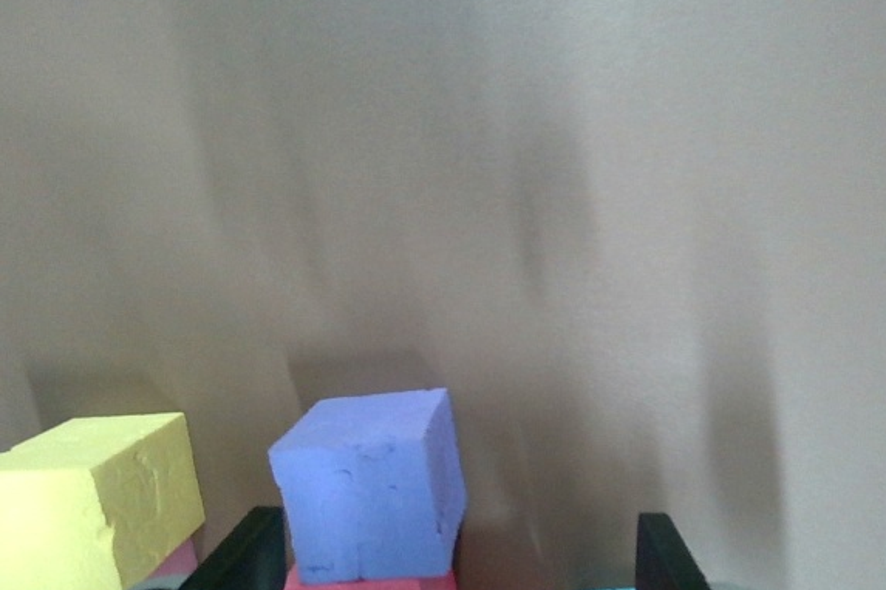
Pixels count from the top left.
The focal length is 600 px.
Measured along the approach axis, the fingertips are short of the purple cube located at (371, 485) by 62 mm.
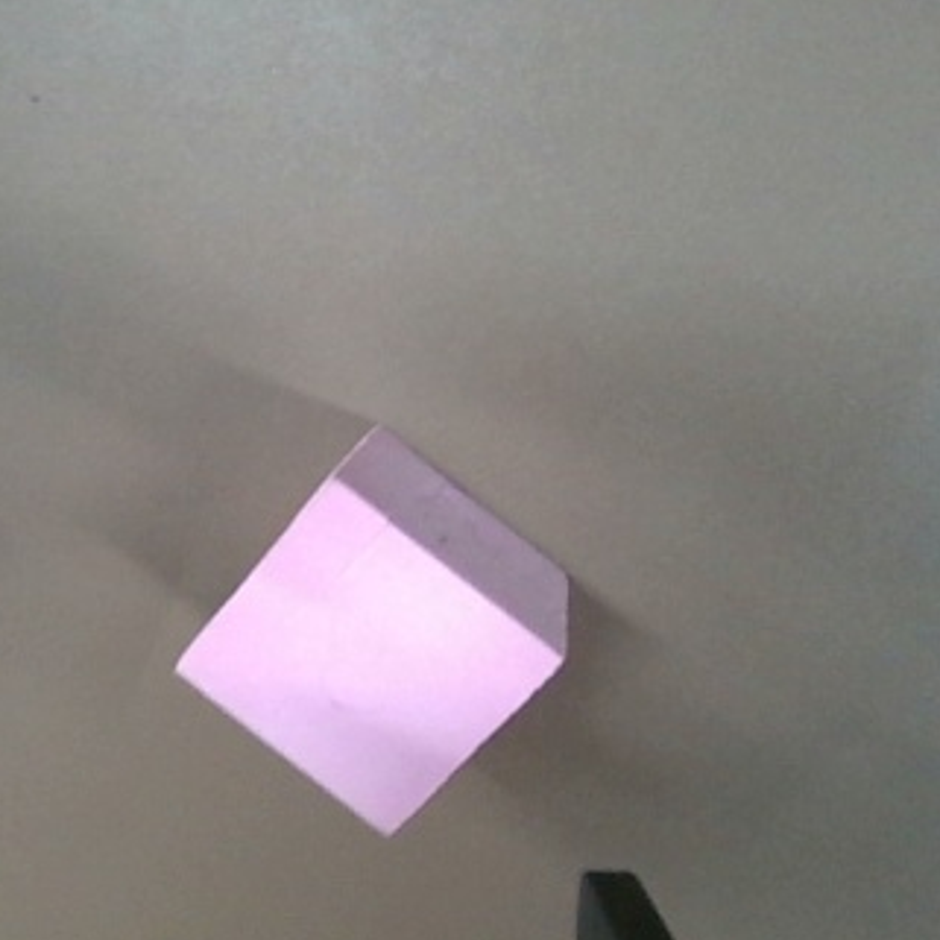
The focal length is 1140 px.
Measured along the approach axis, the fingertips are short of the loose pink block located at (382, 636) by 84 mm.
